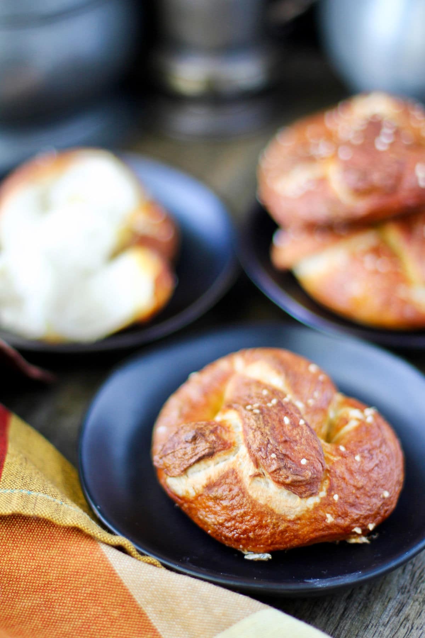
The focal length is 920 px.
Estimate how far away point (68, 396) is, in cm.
48.4
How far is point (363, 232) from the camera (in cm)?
49.9
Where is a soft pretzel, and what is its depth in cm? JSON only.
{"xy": [275, 455], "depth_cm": 37.4}
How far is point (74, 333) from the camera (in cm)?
48.4
